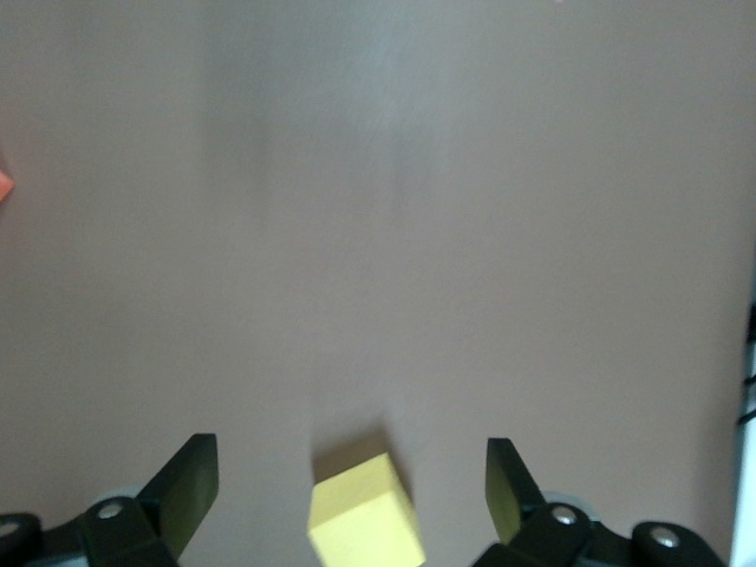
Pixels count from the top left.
> Tell me how far into the scene the yellow block sits, measured from the camera. [metres]
0.304 m.
> In the gripper's frame of reference, is the yellow block up or down from the jaws' axis, and how much? [metres]
Down by 0.106 m.
